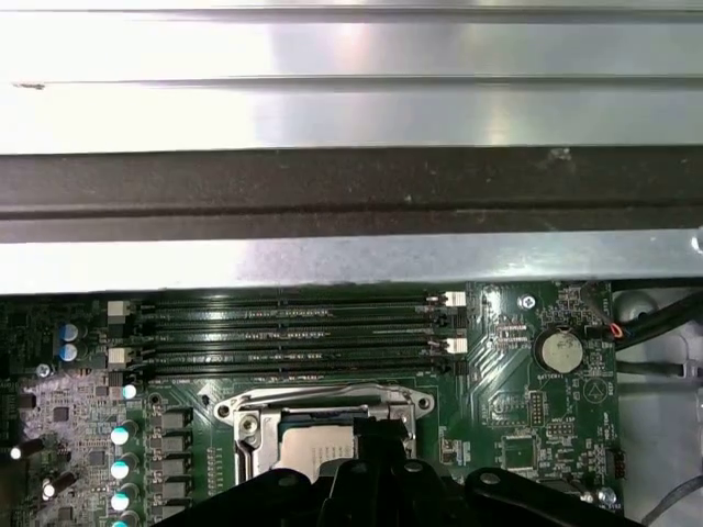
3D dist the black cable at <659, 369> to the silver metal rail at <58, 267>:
10.6 inches
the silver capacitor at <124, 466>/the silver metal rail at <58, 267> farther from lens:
the silver capacitor
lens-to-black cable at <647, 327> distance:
8.7 inches
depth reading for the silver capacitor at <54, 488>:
7.3 inches
